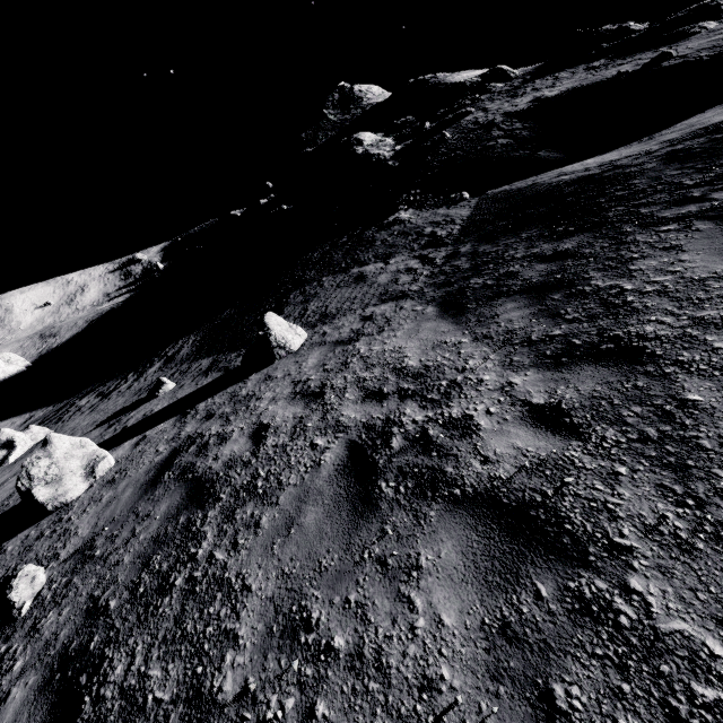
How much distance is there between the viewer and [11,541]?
634cm

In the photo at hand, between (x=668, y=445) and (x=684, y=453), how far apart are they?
0.36 ft

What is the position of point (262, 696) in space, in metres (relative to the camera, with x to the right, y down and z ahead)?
(-0.65, 2.21, 2.38)

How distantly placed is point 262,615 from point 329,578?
0.60m

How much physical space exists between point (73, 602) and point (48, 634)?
31 centimetres

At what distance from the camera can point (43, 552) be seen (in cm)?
543

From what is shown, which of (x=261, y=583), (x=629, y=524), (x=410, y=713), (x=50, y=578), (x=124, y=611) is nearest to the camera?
(x=410, y=713)

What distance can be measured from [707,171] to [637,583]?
302 inches

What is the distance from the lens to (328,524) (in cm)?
337

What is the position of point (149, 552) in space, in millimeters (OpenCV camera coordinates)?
(-2490, 2251, 4250)

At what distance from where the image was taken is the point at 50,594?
14.7ft

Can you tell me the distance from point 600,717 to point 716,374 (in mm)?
2648

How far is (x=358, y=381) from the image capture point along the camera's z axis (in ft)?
18.8

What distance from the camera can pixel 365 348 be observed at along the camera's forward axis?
691 cm

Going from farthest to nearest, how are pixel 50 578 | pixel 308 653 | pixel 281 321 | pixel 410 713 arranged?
pixel 281 321 > pixel 50 578 > pixel 308 653 > pixel 410 713

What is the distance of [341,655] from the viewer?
2375mm

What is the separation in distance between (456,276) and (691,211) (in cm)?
397

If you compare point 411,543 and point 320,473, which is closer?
point 411,543

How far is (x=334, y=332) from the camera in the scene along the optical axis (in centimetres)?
890

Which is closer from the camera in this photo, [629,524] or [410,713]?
[410,713]

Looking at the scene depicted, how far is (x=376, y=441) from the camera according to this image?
415cm

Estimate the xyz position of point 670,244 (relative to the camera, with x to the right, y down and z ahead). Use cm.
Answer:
(415, -157, 486)

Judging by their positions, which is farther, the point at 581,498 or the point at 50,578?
the point at 50,578
